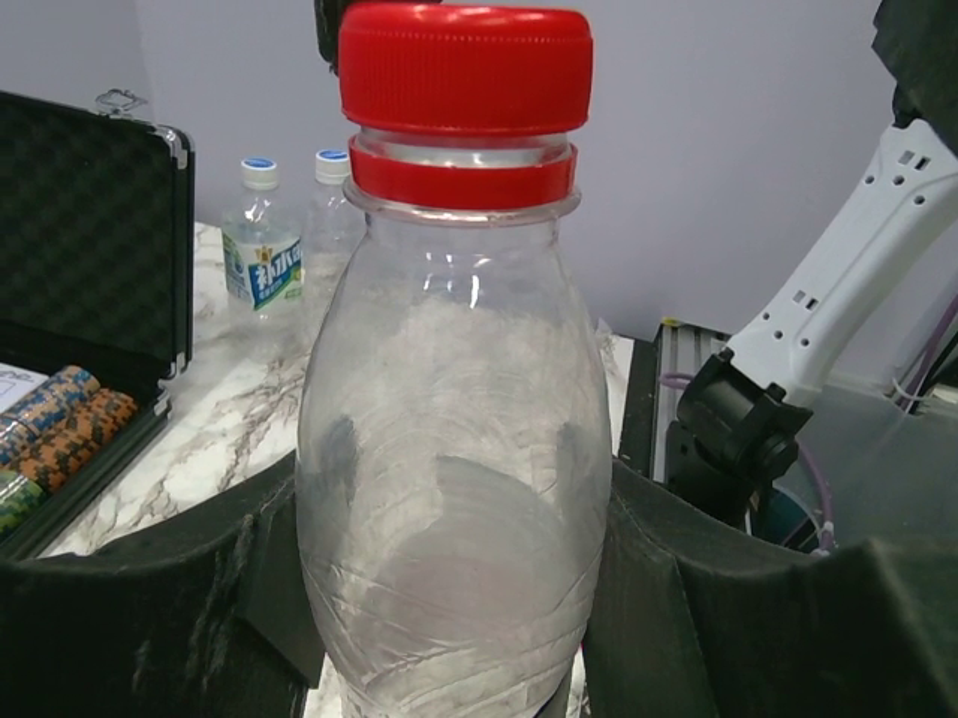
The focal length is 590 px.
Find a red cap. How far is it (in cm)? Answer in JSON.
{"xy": [464, 68], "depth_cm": 6.2}
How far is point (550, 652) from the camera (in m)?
0.094
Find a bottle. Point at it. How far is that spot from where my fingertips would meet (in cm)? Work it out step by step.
Where the fingertips would meet: at (457, 440), depth: about 14.9 cm
Bottle: at (449, 449), depth: about 8.1 cm
Forward = object depth - fingertip depth = 8.1 - 14.9 = -6.8 cm
Right of the fingertips: about 0.2 cm
Down from the fingertips: about -0.7 cm
Total distance = sqrt(forward^2 + right^2 + down^2) = sqrt((-6.8)^2 + 0.2^2 + (-0.7)^2) = 6.8 cm
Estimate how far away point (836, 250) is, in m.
0.393
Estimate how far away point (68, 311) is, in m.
0.514
